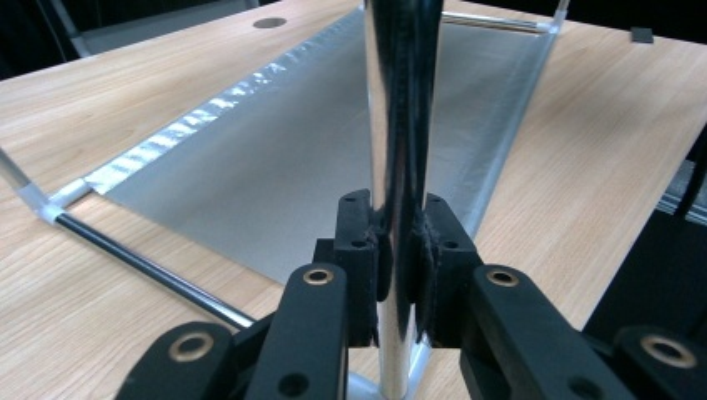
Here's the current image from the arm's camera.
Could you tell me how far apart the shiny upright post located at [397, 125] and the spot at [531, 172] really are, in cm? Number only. 22.4
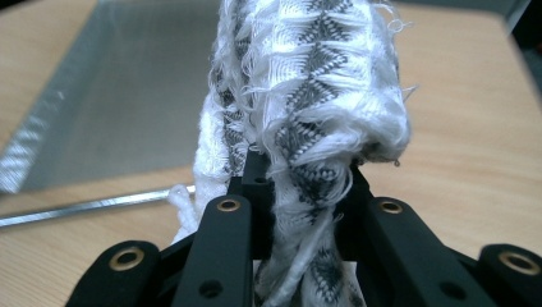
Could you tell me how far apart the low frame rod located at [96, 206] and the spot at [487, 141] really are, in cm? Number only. 32.4
